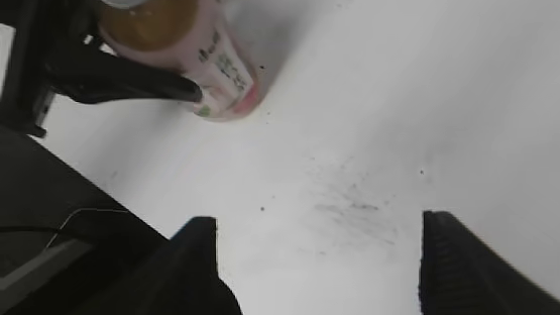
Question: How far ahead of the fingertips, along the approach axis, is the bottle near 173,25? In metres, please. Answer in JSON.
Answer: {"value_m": 0.146}

